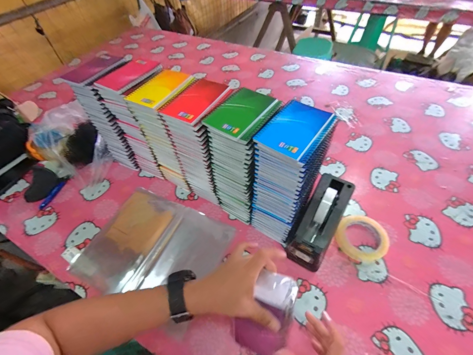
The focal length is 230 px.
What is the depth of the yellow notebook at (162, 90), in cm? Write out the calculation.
Edge pixels: (128, 106), (177, 72)
True span ~ 13.0 cm
Span in the image = sqrt((177 - 128)**2 + (106 - 72)**2) = 60 px
Depth = focal length * true span / span in the image = 230 * 13.0 / 60 = 49.8 cm
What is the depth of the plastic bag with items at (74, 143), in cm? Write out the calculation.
Edge pixels: (46, 111), (95, 183)
True span ~ 27.9 cm
Span in the image = sqrt((95 - 46)**2 + (183 - 111)**2) = 87 px
Depth = focal length * true span / span in the image = 230 * 27.9 / 87 = 73.8 cm
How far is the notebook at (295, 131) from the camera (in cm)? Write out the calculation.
Edge pixels: (253, 140), (335, 117)
True span ~ 14.4 cm
Span in the image = sqrt((335 - 253)**2 + (140 - 117)**2) = 85 px
Depth = focal length * true span / span in the image = 230 * 14.4 / 85 = 39.0 cm
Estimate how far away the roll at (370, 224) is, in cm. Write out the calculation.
Edge pixels: (334, 239), (389, 239)
True span ~ 12.5 cm
Span in the image = 389 - 334 = 55 px
Depth = focal length * true span / span in the image = 230 * 12.5 / 55 = 52.3 cm
